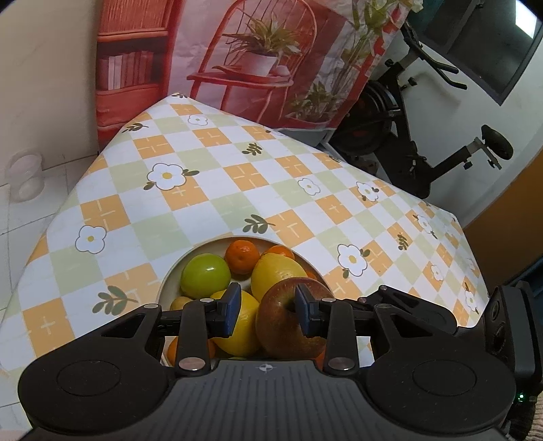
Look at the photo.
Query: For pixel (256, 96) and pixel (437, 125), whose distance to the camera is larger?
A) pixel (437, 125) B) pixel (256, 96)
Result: A
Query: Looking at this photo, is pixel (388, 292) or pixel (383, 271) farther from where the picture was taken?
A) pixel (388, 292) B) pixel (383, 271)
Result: B
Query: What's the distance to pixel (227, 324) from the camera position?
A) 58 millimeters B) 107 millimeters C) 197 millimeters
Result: B
